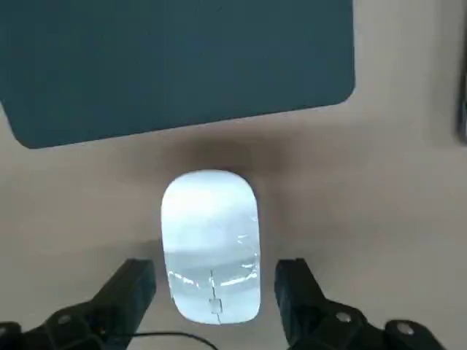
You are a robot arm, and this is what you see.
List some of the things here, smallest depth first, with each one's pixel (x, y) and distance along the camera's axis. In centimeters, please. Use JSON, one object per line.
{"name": "white computer mouse", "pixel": [210, 227], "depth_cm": 15.5}
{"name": "dark teal mouse pad", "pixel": [71, 71], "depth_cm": 15.9}

